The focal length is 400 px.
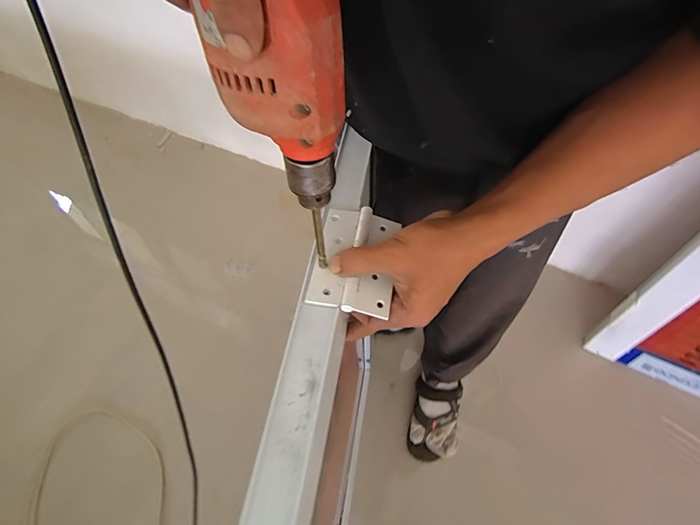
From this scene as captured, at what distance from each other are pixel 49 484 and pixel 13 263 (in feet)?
4.472

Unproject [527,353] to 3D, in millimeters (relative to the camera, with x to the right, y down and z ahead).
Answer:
(544, 278, 1237)

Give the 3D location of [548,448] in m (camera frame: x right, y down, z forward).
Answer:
(0.534, 0.500, 1.084)

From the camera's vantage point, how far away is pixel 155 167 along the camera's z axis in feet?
5.181

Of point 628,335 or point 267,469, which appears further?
point 628,335

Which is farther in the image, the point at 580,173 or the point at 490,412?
the point at 490,412

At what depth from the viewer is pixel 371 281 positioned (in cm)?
35.2

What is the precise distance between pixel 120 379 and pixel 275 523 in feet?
3.478

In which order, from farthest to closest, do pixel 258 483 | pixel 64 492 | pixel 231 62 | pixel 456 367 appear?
pixel 64 492, pixel 456 367, pixel 258 483, pixel 231 62

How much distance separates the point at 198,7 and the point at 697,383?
1319 millimetres

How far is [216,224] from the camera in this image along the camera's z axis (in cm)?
140.9

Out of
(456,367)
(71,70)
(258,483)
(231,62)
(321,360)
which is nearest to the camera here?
(231,62)

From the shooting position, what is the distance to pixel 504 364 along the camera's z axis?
125.2 centimetres

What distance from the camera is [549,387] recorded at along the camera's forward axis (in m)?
1.161

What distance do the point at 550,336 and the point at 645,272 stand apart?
30.5 cm

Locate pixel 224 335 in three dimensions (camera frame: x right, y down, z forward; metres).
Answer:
(-0.362, 0.211, 1.162)

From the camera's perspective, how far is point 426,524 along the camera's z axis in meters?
1.102

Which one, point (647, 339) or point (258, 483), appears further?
point (647, 339)

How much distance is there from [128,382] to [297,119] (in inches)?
45.65

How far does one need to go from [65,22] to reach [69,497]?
58.67 inches

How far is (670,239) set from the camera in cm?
109.1

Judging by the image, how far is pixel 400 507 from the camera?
115.3 cm

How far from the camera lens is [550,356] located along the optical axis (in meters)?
1.201
